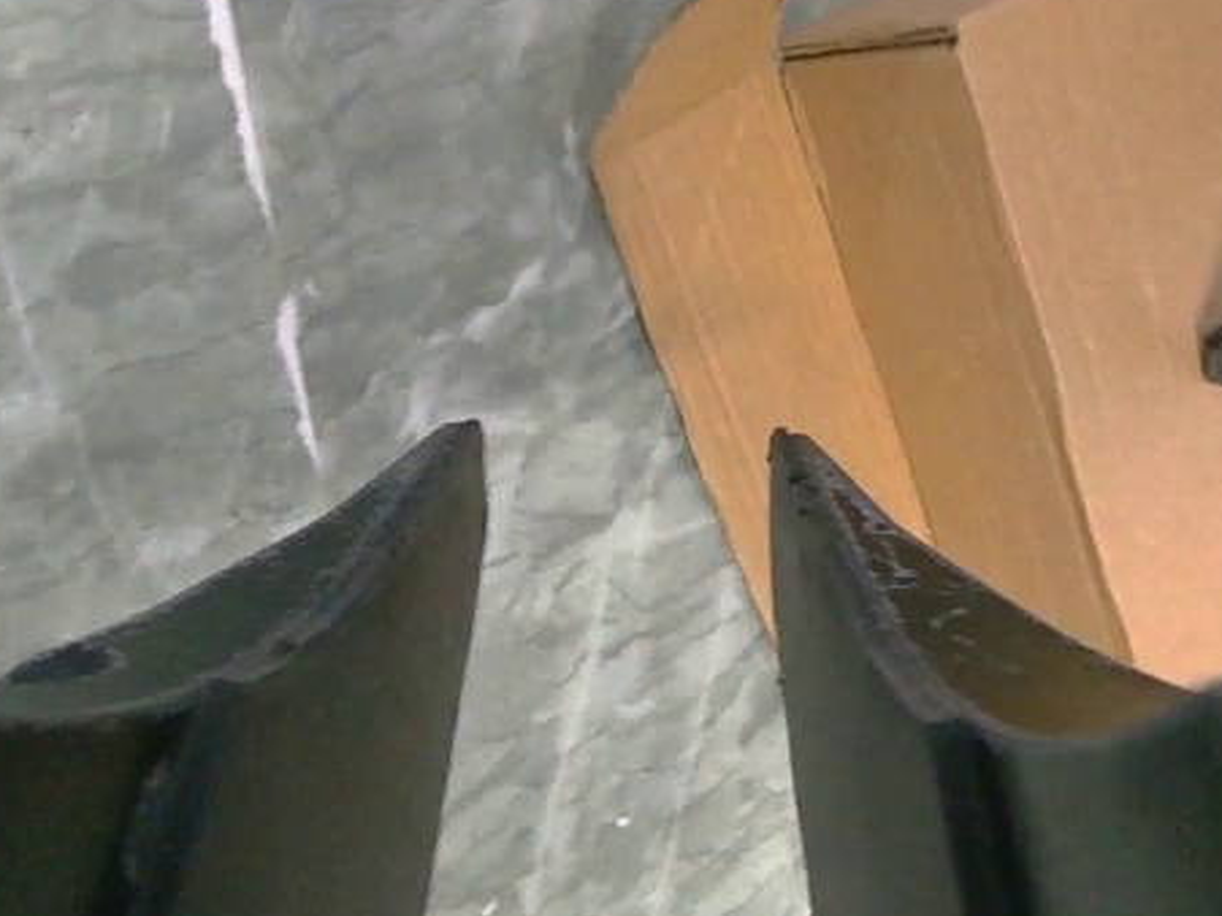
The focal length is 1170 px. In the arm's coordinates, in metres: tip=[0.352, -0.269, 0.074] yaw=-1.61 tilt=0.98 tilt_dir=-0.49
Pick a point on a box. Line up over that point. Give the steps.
Box: at (952, 199)
Going straight down, the gripper lands at: (452, 401)
Error right in the picture: about 0.073 m
Error up in the picture: about 0.035 m
Picture right, in the arm's axes = (cos(yaw), sin(yaw)) = (cos(-1.61), sin(-1.61)) = (-0.039, -0.999)
Picture up, in the arm's axes = (-sin(yaw), cos(yaw)) = (0.999, -0.039)
Move = error right * picture right + error up * picture up = 0.073 * (-0.039, -0.999) + 0.035 * (0.999, -0.039) = (0.032, -0.074) m
Goal = tip + move = (0.352, -0.269) + (0.032, -0.074) = (0.384, -0.343) m
Length of the move = sqrt(0.032^2 + (-0.074)^2) = 0.081 m
Lined up before moving (within 0.02 m)? 0.081 >= 0.02, so no
